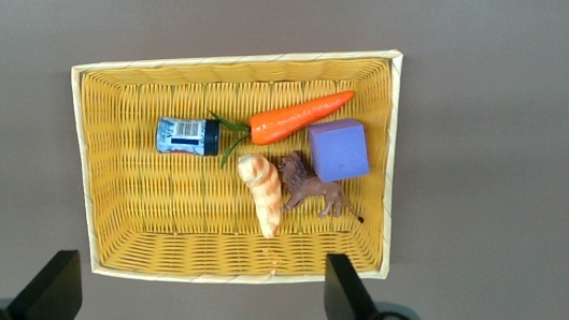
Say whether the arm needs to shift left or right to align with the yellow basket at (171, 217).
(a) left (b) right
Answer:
a
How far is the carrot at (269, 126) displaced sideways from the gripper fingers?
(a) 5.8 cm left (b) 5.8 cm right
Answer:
b
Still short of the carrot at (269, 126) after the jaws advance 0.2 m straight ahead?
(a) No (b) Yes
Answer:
b
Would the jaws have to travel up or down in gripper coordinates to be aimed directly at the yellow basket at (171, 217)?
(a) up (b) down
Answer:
b
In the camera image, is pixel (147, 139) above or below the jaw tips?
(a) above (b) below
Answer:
a
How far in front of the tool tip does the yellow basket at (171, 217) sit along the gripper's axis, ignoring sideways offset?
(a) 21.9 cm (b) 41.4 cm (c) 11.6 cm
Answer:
b
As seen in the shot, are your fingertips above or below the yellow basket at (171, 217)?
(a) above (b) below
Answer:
b
